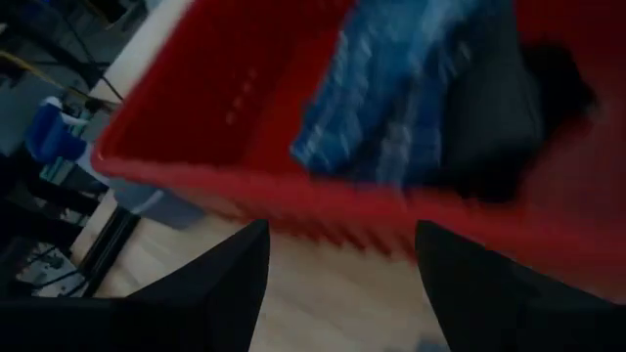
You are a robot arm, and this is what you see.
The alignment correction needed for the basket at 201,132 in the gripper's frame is 7 inches left and 2 inches down.
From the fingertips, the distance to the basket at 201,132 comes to 17 inches.
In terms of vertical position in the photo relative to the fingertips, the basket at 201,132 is further up.
